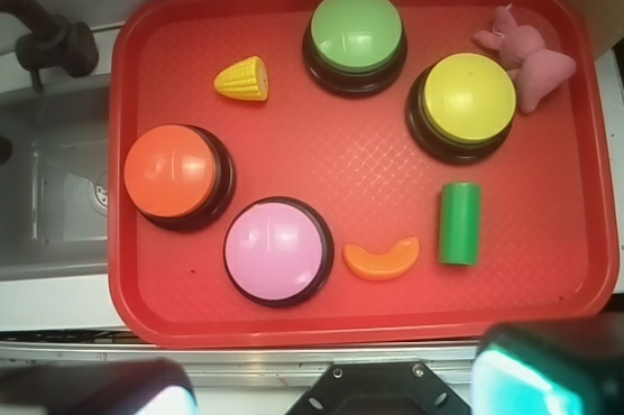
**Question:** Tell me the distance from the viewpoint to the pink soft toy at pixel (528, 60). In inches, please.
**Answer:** 11.1 in

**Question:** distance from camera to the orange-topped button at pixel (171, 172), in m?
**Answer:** 0.267 m

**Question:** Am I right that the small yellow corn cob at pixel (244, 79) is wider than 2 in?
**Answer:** No

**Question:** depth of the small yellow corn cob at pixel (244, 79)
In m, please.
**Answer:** 0.288 m

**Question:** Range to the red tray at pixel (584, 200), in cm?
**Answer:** 29.7 cm

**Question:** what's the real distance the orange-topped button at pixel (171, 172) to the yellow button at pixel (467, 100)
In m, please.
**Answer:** 0.223 m

